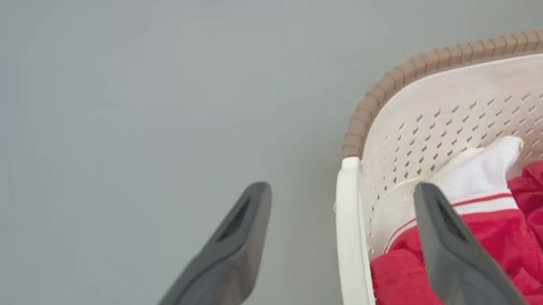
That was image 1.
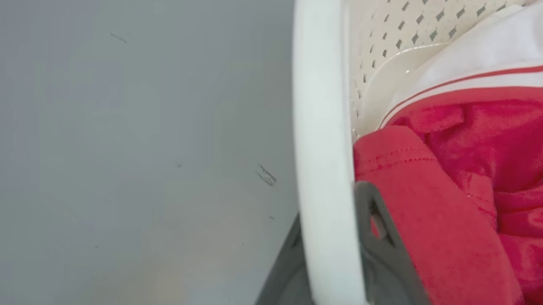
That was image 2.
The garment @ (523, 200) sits 153 mm from the camera.
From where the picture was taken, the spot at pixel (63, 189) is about 353 mm away.
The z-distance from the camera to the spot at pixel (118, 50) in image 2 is 379 mm.
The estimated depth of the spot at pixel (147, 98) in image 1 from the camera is 365 mm.
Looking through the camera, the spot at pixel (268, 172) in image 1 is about 316 mm away.
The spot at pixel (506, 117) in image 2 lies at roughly 152 mm from the camera.
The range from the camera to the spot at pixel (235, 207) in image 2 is 324 mm.
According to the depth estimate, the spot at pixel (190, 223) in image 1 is 311 mm from the camera.
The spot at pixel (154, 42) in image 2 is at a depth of 378 mm.
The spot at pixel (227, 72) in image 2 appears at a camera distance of 371 mm.
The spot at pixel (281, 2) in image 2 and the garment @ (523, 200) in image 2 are 300 mm apart.
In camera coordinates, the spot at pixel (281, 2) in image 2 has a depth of 373 mm.
